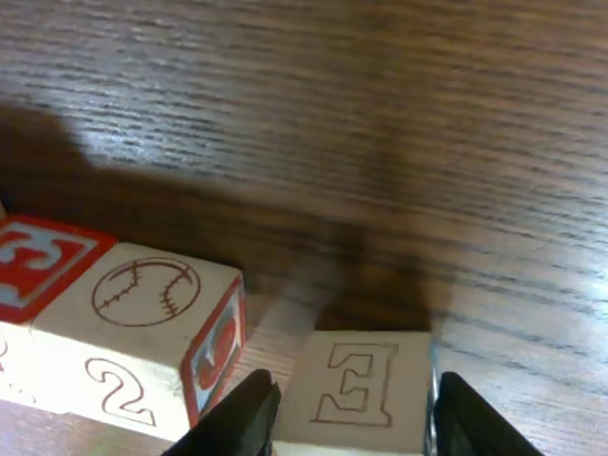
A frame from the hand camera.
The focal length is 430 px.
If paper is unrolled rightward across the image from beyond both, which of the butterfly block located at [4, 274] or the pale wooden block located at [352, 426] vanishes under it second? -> the pale wooden block
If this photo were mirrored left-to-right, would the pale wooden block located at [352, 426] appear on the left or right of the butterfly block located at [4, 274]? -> left
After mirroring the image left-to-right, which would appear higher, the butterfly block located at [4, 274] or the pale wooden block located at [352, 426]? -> the butterfly block
